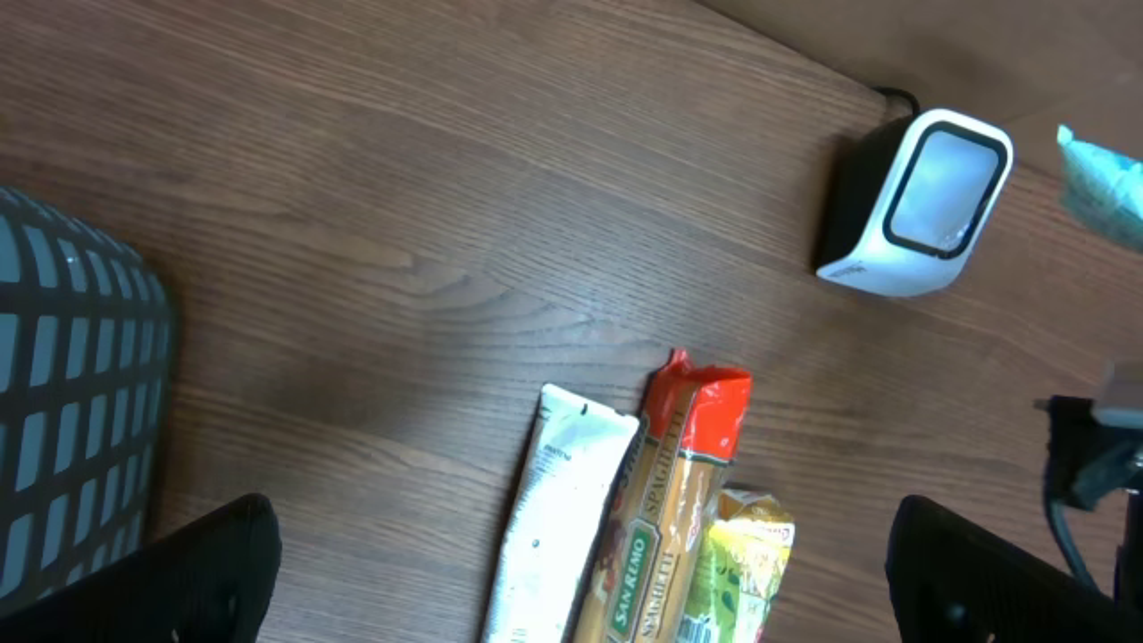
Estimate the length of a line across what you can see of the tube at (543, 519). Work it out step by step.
Actual size ≈ 5.6 cm
Opposite edges: (514, 512), (595, 533)
Size in pixels = √((595 - 514)² + (533 - 512)²) = 84 px
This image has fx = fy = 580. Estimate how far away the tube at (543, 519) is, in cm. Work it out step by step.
Distance = focal length · actual size / size in pixels = 580 · 5.6 / 84 = 38.7 cm
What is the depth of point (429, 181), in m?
0.393
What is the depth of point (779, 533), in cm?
41.3
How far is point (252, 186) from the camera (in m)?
0.368
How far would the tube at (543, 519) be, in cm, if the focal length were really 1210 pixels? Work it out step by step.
Distance = focal length · actual size / size in pixels = 1210 · 5.6 / 84 = 80.7 cm
